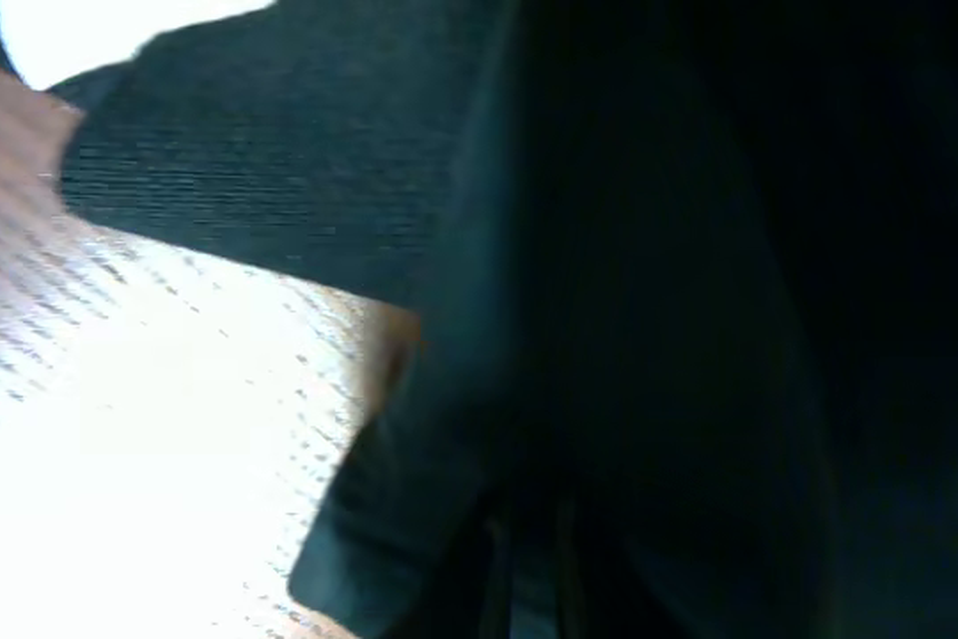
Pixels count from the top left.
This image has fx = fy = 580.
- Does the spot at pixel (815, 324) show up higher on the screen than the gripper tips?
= Yes
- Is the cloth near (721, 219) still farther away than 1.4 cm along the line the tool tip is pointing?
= Yes
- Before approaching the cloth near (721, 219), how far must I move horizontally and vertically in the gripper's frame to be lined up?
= Right by 3.4 cm; up by 4.5 cm
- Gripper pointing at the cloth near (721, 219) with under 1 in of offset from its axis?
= No
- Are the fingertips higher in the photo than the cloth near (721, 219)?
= No
